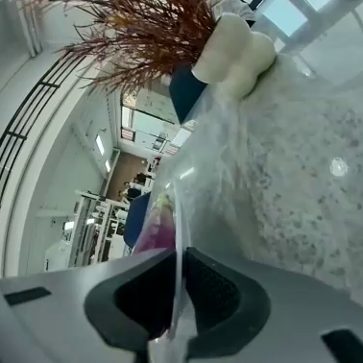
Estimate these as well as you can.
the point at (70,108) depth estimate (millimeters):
2000
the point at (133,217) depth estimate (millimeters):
788
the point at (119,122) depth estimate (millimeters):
4994
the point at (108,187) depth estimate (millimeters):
4842
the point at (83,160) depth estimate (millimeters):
3738
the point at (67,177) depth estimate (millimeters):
3075
